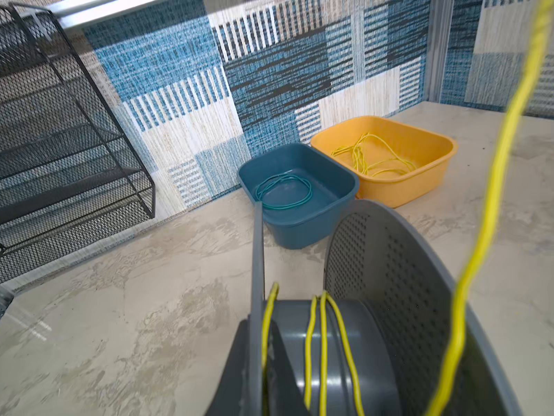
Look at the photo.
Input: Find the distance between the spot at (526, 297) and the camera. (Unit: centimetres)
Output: The spot at (526, 297) sits about 26.3 cm away.
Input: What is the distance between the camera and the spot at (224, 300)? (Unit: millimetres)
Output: Roughly 339 mm.
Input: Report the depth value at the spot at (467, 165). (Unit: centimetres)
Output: Roughly 44.0 cm.
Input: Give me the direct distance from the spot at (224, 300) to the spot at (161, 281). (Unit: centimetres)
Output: Roughly 13.7 cm.
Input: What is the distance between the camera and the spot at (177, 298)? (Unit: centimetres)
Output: Around 36.1 cm.
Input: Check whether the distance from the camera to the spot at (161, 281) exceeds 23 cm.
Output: yes
